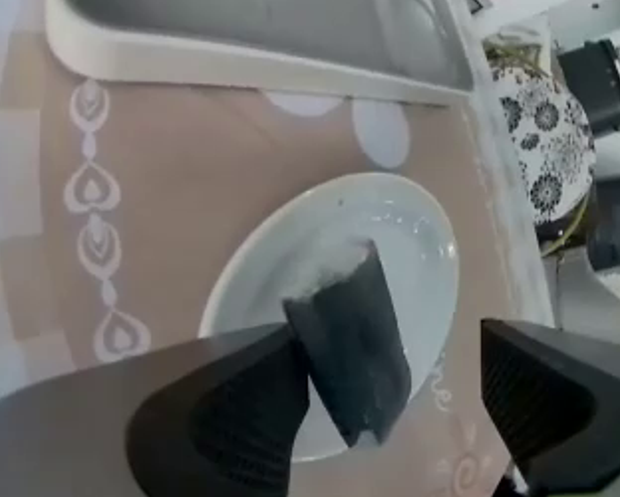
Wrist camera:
i need the depth for the plate at pixel 400,225
Give it in cm. No need to be exact. -> 17cm
Say how far the plate at pixel 400,225 is from point 599,207. Give it in cm. No need to be exact. -> 175cm
Guess how far point 599,207 is from the lens. Give it in cm. No need to be exact. -> 112cm
What distance is point 134,301 from the camera at, in cm? No need to be exact. -> 10cm
Could you estimate how far point 593,144 is from the camera, in cm? No need to be exact. -> 47cm
